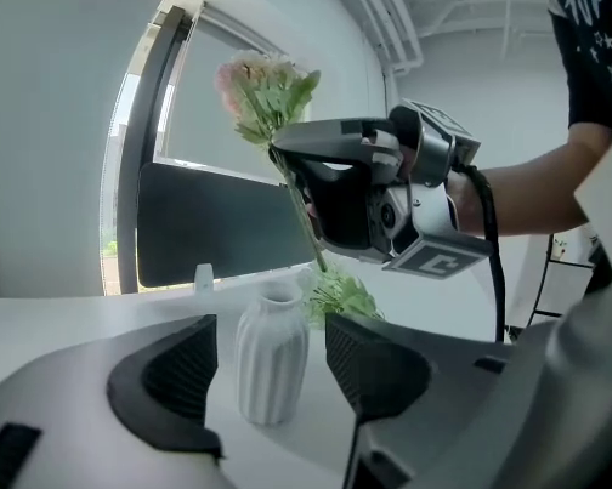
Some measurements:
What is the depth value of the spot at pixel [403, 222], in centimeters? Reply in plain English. The spot at pixel [403, 222] has a depth from the camera of 11.7 centimeters.
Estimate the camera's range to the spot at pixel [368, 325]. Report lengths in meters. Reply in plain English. The spot at pixel [368, 325] appears at a camera distance of 0.078 meters.
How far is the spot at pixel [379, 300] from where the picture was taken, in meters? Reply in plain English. The spot at pixel [379, 300] sits 0.449 meters from the camera.
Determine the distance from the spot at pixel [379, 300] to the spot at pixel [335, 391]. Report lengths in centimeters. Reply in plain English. The vector from the spot at pixel [379, 300] to the spot at pixel [335, 391] has a length of 30.6 centimeters.
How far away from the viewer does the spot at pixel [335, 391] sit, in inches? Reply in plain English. Looking through the camera, the spot at pixel [335, 391] is about 7.1 inches away.
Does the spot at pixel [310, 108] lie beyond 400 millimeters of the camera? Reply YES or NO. YES
